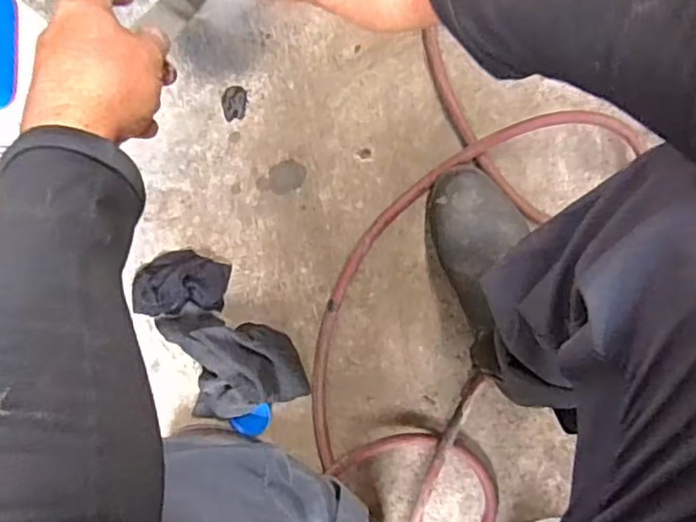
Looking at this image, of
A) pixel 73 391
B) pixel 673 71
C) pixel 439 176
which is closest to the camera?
pixel 673 71

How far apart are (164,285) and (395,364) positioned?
0.890 feet

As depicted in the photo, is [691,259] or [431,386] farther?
[431,386]

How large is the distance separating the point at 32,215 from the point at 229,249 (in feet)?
1.448

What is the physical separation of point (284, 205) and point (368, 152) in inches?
4.37

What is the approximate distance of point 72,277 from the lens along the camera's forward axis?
0.273 metres

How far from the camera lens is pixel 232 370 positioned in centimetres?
67.9

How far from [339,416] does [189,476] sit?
400mm

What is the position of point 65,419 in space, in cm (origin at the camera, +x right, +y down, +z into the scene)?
(-11.1, 6.2, 24.7)

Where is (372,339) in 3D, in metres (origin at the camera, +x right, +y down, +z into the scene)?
(0.028, 0.088, 0.704)

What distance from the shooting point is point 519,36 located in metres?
0.276

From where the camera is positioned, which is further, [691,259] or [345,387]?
[345,387]

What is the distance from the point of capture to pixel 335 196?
70.5 cm

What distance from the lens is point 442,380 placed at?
2.282ft

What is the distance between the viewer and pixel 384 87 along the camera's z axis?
0.700 meters

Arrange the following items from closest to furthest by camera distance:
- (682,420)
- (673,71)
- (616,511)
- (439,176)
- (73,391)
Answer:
(673,71)
(73,391)
(682,420)
(616,511)
(439,176)

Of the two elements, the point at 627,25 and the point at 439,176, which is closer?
the point at 627,25

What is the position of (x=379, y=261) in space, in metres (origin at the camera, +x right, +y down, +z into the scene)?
(0.035, 0.000, 0.698)

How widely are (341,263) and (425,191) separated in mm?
122

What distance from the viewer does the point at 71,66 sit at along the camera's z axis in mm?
309

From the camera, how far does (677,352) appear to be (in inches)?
11.04

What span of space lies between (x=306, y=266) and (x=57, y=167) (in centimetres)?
43.4

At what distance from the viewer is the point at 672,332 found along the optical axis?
0.279 meters
